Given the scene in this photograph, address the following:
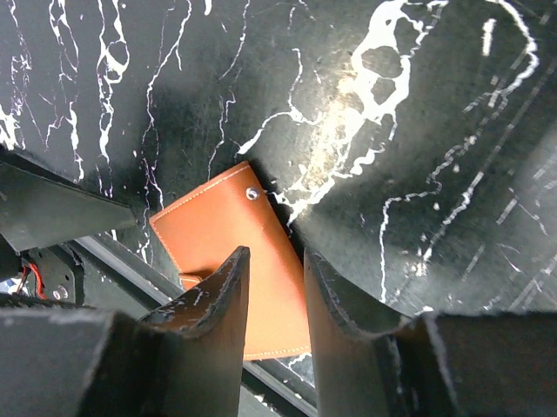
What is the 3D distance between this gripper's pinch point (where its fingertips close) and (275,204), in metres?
0.038

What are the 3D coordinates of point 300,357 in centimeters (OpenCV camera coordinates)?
(1.1, 8.9, 20.9)

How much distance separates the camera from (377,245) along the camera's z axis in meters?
0.159

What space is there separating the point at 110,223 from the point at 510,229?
0.220 m

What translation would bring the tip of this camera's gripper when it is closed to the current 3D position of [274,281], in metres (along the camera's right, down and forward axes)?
(-0.002, 0.016, 0.028)

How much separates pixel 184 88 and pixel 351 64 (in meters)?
0.093

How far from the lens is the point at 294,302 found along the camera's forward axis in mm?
178

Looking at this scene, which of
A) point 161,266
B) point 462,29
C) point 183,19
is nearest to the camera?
point 462,29

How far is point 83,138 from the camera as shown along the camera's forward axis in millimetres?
243

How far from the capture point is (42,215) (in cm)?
20.6

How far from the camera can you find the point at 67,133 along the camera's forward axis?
0.250 metres

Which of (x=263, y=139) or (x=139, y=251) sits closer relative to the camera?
(x=263, y=139)

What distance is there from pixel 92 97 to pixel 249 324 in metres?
0.178

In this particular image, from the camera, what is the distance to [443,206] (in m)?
0.139

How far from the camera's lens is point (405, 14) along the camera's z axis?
123mm

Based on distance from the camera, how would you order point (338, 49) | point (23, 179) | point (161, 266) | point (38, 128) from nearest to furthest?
point (338, 49) → point (23, 179) → point (161, 266) → point (38, 128)

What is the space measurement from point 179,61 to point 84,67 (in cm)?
8.3

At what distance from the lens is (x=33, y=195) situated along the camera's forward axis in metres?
0.198

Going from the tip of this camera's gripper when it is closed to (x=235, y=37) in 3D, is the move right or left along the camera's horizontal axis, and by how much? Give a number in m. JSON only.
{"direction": "left", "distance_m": 0.020}

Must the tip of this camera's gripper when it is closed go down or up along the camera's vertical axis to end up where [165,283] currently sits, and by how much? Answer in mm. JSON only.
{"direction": "down", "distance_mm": 34}

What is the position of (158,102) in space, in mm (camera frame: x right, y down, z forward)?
(-71, -64, 196)

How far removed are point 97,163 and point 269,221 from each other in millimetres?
151

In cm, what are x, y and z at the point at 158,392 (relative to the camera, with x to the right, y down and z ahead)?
(-1.7, 2.5, 4.7)

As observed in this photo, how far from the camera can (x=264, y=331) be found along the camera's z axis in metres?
0.192

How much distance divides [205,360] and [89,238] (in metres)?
0.274

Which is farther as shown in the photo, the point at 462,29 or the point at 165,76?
the point at 165,76
